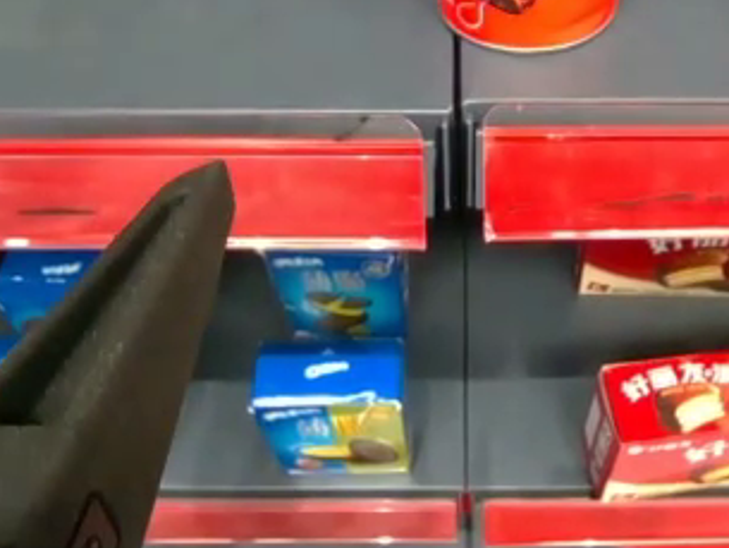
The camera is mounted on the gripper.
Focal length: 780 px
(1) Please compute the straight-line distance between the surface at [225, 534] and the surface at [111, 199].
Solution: 343 millimetres
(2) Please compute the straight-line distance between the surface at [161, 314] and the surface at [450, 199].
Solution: 168 millimetres
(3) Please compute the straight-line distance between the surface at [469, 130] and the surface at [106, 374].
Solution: 175 millimetres
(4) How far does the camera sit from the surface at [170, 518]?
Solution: 558 millimetres
